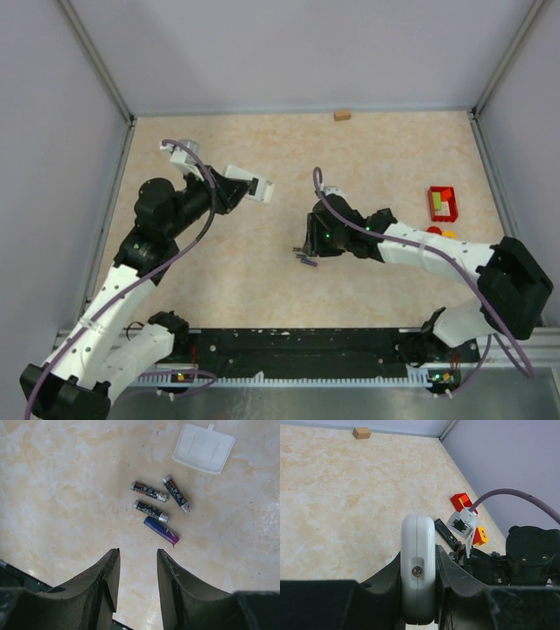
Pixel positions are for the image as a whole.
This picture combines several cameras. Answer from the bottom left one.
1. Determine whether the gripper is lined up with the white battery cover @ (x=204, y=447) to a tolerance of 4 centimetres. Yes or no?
No.
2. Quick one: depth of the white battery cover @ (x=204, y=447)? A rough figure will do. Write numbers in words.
Eighteen centimetres.
